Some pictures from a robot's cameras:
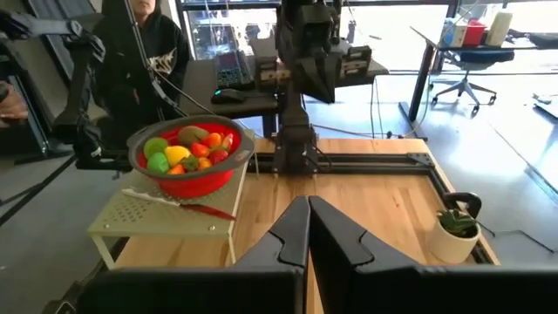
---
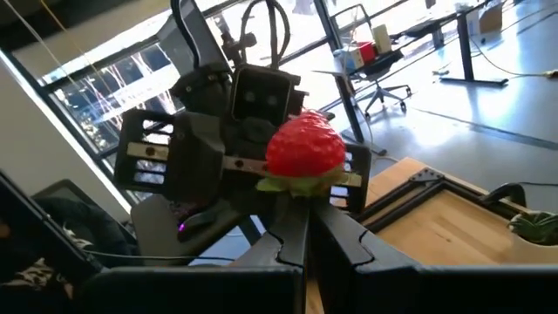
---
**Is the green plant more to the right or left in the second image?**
right

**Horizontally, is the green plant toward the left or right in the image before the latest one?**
right

